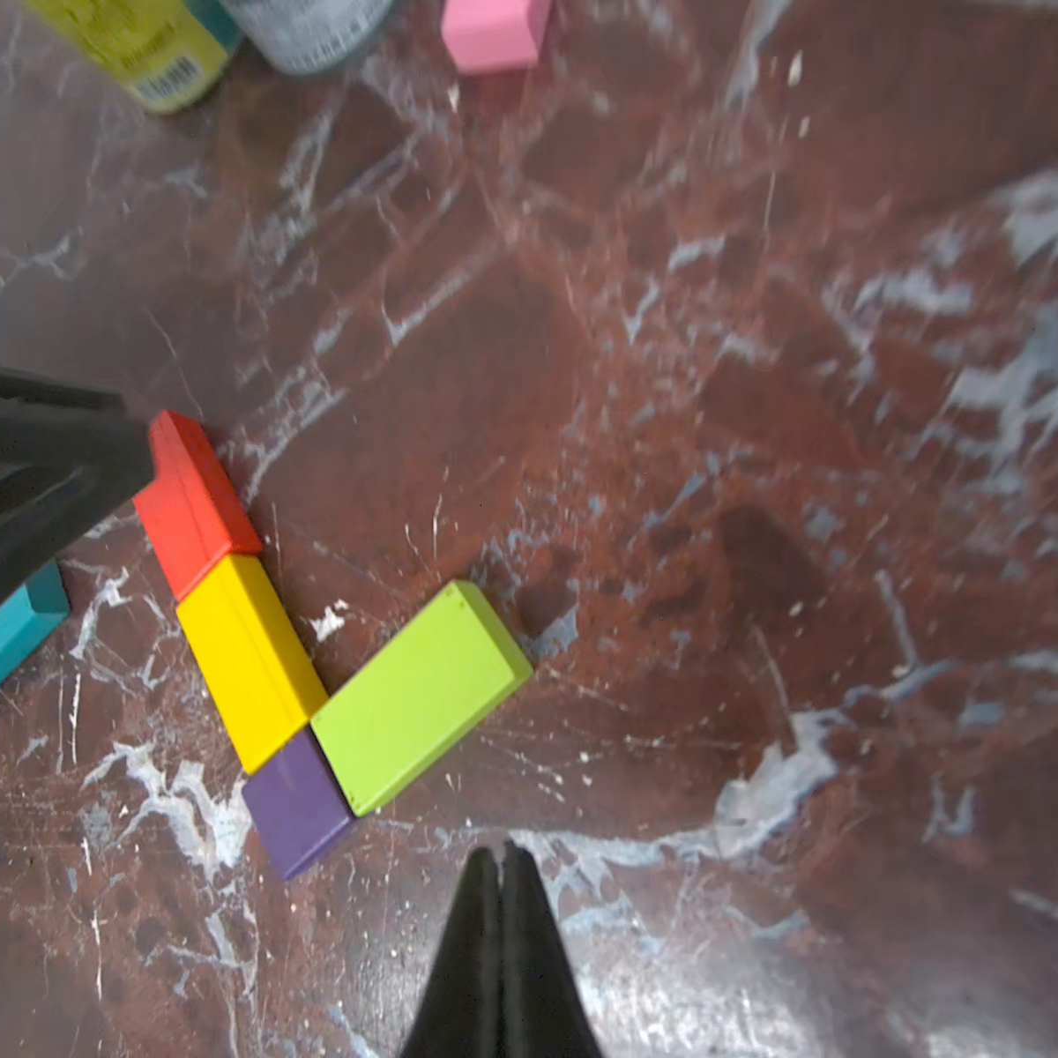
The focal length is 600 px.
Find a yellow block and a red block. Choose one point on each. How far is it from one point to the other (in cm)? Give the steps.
Yellow block: at (259, 674), depth ≈ 18.4 cm
Red block: at (194, 519), depth ≈ 20.2 cm
Offset in the image plane ≈ 5.3 cm
Depth offset = 20.2 − 18.4 = 1.8 cm
Total distance = √(offset in the image plane² + depth offset²) = √(5.3² + 1.8²) = 5.6 cm
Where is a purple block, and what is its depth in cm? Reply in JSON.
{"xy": [294, 799], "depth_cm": 17.3}
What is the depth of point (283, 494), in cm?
20.6
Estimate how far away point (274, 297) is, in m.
0.218
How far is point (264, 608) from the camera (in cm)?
19.2
